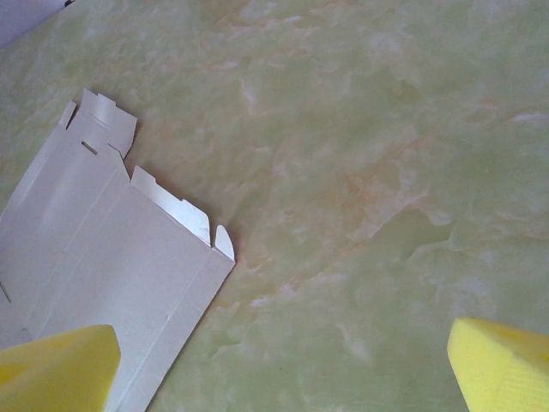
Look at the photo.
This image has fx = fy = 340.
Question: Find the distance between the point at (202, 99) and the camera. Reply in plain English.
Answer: Along the camera's viewing axis, the point at (202, 99) is 12.6in out.

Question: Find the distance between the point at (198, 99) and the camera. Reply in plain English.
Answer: Along the camera's viewing axis, the point at (198, 99) is 12.7in out.

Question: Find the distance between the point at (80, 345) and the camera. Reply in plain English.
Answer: Along the camera's viewing axis, the point at (80, 345) is 3.1in out.

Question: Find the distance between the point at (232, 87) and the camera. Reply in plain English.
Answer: Along the camera's viewing axis, the point at (232, 87) is 12.1in out.

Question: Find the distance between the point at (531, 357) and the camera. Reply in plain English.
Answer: Along the camera's viewing axis, the point at (531, 357) is 2.7in out.

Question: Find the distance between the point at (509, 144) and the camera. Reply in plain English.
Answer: Along the camera's viewing axis, the point at (509, 144) is 7.7in out.

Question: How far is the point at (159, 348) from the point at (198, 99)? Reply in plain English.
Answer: The Euclidean distance from the point at (159, 348) to the point at (198, 99) measures 8.9in.

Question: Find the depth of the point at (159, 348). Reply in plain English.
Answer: The point at (159, 348) lies at roughly 10.5in from the camera.

